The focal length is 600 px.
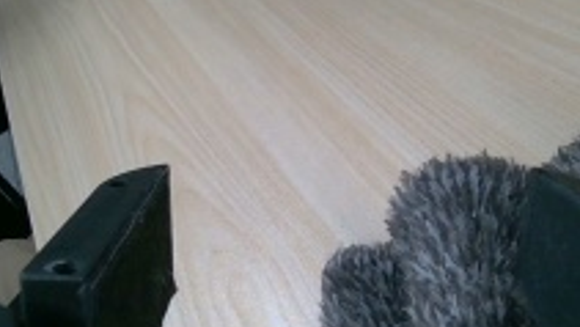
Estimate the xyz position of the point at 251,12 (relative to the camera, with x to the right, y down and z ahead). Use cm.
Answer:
(-1.8, -7.1, 27.9)

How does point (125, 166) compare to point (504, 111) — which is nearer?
point (504, 111)

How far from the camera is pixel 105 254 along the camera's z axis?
0.227ft

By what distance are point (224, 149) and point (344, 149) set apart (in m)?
0.05

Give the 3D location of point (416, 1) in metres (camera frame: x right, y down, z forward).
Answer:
(0.048, -0.061, 0.226)

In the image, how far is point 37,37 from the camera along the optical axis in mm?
390

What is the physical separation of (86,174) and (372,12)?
14.5 cm

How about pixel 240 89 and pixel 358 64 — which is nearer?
pixel 358 64

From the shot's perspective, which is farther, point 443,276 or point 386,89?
point 386,89

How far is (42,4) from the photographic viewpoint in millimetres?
418

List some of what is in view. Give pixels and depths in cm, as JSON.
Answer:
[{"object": "cloth", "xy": [463, 309], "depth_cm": 11.1}]

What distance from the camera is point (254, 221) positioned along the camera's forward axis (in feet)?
0.67

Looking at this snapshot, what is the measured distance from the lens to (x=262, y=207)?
20.7 cm

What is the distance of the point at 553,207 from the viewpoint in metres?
0.09

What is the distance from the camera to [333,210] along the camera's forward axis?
0.626ft

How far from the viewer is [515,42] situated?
0.19 meters

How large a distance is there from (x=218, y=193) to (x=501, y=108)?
10.3 centimetres

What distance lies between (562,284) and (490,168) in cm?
5.2
